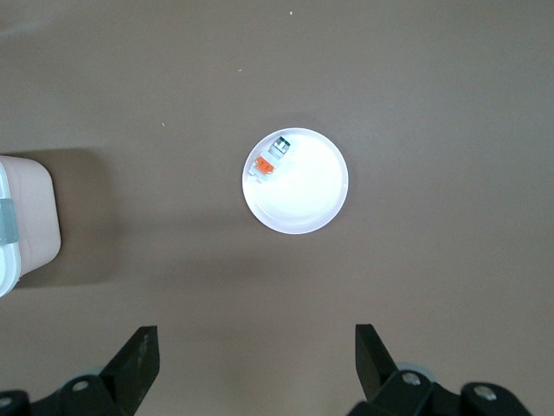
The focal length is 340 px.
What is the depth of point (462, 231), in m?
0.597
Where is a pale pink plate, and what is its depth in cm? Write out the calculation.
Position in the image: (307, 204)
Endpoints: (241, 181), (348, 181)
Span in the image = 348 - 241 = 107 px
Real span ~ 18.7 cm
Distance = focal length * real span / span in the image = 340 * 18.7 / 107 = 59.4 cm
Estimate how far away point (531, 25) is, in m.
0.554
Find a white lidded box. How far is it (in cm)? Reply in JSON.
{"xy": [22, 217], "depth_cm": 51.4}
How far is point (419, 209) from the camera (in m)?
0.596
